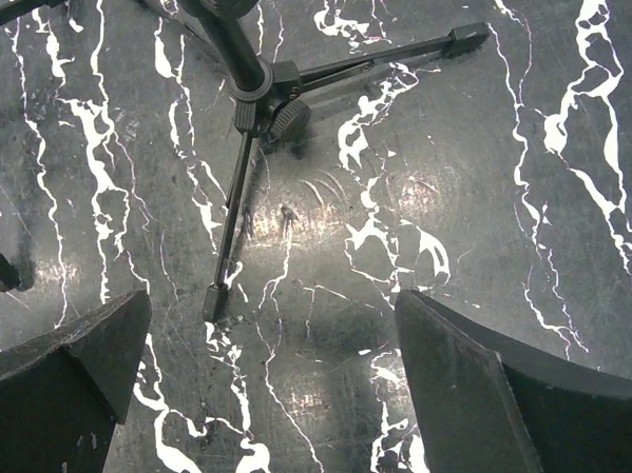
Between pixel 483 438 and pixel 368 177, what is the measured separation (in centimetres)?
18.2

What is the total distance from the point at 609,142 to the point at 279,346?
20.5cm

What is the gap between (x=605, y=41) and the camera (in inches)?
10.00

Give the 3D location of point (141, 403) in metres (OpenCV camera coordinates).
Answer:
(-0.101, 0.097, 0.255)

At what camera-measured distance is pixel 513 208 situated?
25.1 centimetres

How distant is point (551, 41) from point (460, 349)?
8.80 inches

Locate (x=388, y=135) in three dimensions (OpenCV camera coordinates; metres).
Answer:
(0.040, -0.056, 0.258)

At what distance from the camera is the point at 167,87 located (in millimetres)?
269

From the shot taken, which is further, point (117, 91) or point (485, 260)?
point (117, 91)

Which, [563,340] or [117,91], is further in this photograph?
[117,91]

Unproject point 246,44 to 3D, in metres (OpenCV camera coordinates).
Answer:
(-0.028, -0.077, 0.182)

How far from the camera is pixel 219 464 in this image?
0.250 metres

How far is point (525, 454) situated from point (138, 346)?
10.7cm

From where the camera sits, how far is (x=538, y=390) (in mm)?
72

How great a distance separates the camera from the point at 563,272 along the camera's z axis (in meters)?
0.247

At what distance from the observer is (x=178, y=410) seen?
0.832ft

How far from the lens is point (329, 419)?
0.248 m

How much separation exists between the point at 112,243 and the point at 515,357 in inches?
9.32

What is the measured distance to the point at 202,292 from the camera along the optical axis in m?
0.258

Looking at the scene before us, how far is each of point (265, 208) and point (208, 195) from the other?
0.035 meters

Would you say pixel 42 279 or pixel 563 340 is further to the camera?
pixel 42 279
